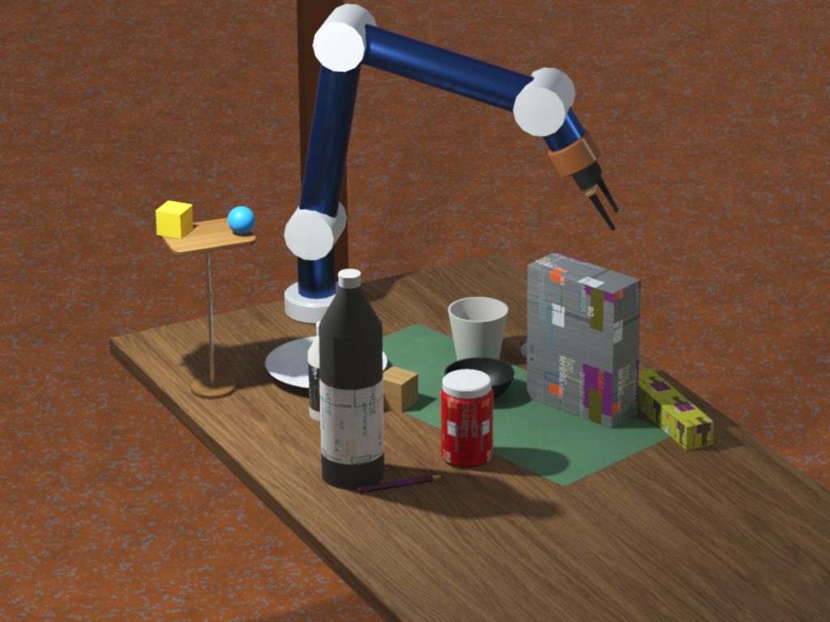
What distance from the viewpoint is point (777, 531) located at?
171.17 inches

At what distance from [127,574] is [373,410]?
1.583 m

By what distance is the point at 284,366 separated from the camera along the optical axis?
4809 mm

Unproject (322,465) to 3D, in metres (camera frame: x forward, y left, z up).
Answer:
(4.491, 0.130, -0.217)

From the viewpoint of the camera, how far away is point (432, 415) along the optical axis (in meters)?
4.677

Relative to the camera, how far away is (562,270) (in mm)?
4618

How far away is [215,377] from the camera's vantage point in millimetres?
4782

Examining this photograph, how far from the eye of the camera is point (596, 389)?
15.182 ft

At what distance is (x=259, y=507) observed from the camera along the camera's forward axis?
613.5cm

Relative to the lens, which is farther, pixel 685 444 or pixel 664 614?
pixel 685 444

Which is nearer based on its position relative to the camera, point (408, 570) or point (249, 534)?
point (408, 570)

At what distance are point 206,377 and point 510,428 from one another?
1.568 ft

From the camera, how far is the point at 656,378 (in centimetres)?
469.8

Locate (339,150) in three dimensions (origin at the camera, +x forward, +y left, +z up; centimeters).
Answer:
(486.5, 11.5, 24.5)

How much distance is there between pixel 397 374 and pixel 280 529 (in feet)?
4.631

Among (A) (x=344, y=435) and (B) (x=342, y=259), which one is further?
(B) (x=342, y=259)

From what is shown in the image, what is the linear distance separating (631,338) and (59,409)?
218.6 centimetres
